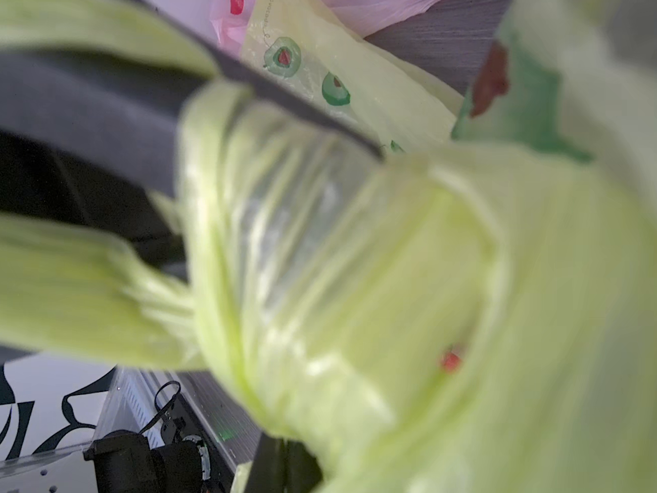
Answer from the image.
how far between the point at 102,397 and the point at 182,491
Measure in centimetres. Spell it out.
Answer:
Thirty-seven centimetres
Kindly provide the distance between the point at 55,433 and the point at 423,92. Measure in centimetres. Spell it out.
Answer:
Eighty centimetres
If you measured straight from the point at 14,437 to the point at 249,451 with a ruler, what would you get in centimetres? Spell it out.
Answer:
Forty-eight centimetres
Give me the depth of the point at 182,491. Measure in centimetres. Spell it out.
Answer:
Thirty-nine centimetres
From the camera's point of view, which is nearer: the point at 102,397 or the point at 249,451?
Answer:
The point at 249,451
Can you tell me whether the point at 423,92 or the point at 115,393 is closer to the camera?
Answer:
The point at 423,92
